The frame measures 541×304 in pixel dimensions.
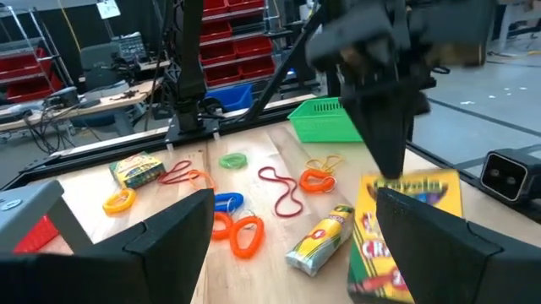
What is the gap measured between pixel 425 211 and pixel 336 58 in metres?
0.123

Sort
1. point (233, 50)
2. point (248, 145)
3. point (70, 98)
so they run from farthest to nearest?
1. point (233, 50)
2. point (70, 98)
3. point (248, 145)

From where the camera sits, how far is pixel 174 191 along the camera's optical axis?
1.478ft

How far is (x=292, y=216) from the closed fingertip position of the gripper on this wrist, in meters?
0.244

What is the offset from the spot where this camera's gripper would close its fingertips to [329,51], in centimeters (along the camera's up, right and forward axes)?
(8.6, 2.6, 6.7)

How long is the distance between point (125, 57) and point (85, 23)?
6.681 feet

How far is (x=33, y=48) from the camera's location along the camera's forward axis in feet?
10.899

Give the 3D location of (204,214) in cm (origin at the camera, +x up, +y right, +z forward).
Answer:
(-2.1, -2.3, 9.3)

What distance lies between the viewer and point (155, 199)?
17.16 inches

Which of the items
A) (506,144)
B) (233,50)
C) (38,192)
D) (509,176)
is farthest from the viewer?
(233,50)

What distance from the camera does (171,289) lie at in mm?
71

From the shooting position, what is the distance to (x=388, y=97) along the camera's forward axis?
21.5cm

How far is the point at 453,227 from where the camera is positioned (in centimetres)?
7.1

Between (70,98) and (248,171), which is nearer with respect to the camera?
(248,171)

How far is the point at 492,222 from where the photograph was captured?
284 mm

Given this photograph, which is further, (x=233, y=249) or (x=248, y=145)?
(x=248, y=145)

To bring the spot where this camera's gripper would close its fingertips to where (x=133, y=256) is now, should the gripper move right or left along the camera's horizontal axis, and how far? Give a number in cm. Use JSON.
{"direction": "left", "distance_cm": 3.9}

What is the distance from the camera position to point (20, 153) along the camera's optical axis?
312.8cm

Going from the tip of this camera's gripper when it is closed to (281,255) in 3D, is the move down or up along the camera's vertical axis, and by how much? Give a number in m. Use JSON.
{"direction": "down", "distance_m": 0.089}

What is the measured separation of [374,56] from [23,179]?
726mm

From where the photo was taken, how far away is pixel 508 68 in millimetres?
3540

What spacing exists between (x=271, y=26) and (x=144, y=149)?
3518 millimetres

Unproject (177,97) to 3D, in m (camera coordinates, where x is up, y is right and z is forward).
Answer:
(0.121, -0.201, 0.580)

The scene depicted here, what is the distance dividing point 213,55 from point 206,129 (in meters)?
3.319

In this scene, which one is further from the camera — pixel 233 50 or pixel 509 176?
pixel 233 50

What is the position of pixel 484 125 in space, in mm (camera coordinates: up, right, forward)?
(245, 1787, 2282)

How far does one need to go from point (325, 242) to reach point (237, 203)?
0.501 feet
